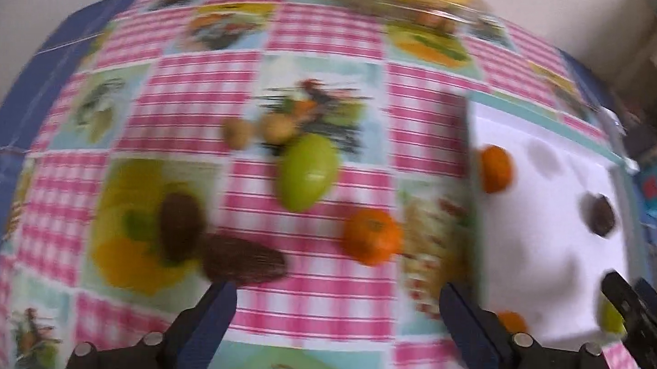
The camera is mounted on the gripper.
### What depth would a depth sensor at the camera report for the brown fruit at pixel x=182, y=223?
Roughly 151 mm

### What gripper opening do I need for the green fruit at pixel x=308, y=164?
Roughly 48 mm

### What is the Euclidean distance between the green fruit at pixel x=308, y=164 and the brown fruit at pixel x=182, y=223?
Roughly 86 mm

